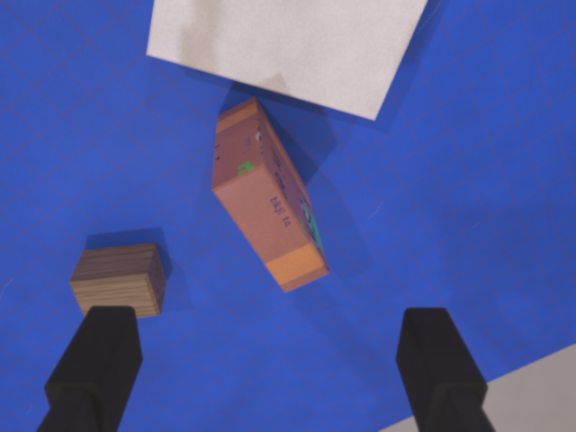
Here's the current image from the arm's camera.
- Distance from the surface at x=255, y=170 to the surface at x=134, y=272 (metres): 0.10
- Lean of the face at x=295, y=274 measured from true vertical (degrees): 90
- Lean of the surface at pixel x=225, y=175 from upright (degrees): 0
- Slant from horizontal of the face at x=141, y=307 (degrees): 0
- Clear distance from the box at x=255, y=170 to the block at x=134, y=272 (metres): 0.06
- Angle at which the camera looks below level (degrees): 56
